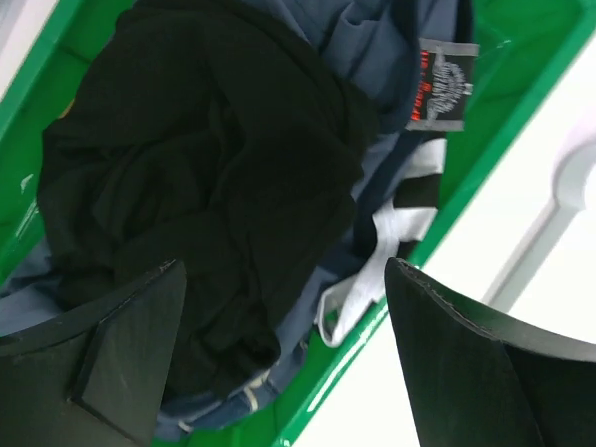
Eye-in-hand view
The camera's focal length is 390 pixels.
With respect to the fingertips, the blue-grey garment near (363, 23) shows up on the right side of the frame.
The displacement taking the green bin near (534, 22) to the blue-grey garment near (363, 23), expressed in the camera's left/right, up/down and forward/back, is 4.5 inches to the left, 1.3 inches down and 2.6 inches back.
